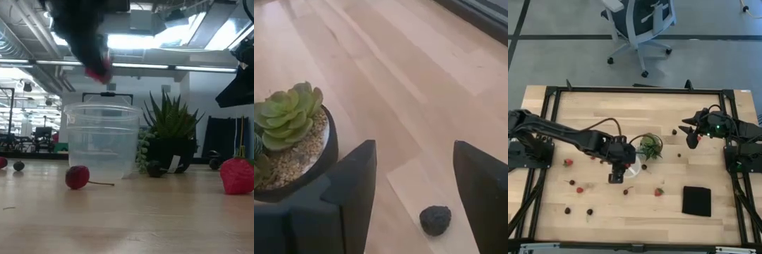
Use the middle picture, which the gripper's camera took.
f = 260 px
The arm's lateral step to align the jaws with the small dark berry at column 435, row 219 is 1.0in to the right.
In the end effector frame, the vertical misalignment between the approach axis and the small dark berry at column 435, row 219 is 3.9in down.
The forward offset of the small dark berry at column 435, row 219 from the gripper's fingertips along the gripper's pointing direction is 2.8in.
